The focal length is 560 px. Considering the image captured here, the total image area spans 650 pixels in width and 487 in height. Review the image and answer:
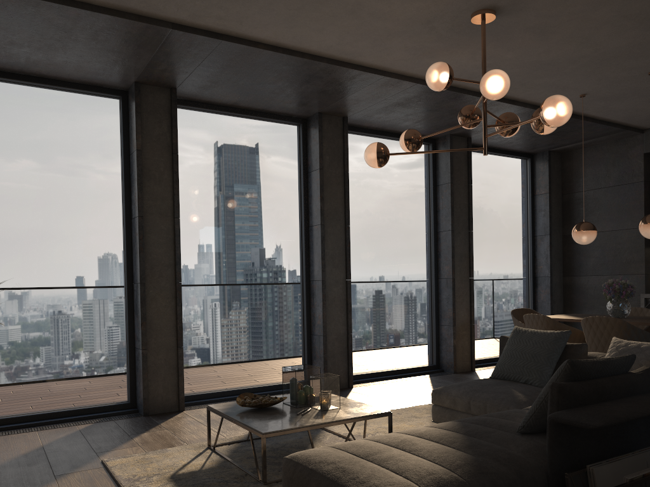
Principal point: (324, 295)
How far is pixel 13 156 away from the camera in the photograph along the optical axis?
4774mm

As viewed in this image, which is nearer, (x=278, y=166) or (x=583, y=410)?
(x=583, y=410)

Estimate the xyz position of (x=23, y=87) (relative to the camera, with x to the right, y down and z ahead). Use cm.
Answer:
(-259, -178, 481)

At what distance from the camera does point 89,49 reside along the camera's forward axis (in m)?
4.31

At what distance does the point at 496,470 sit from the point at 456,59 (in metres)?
3.68

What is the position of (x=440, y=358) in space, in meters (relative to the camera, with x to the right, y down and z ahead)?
(1.49, 0.83, 7.25)

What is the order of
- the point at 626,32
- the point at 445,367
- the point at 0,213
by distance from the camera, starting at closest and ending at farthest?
1. the point at 626,32
2. the point at 0,213
3. the point at 445,367

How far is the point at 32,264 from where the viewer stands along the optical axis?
4851mm

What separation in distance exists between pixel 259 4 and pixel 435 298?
4.40 metres

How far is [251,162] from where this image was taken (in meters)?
5.92

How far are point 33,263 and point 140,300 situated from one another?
3.10 feet

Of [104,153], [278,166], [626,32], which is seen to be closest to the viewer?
[626,32]

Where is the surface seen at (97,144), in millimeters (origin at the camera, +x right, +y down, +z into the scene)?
(-2080, -1378, 5124)

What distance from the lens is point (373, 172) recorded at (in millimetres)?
6755

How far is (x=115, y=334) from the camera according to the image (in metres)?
5.21

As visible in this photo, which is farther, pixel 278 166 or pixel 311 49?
pixel 278 166

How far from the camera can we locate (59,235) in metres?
4.96

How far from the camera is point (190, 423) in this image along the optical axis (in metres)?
4.76

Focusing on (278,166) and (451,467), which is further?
(278,166)

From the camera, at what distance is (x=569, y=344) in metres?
4.17

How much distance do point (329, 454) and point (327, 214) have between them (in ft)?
12.7

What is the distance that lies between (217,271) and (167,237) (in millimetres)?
711

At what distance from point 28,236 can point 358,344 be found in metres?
3.64
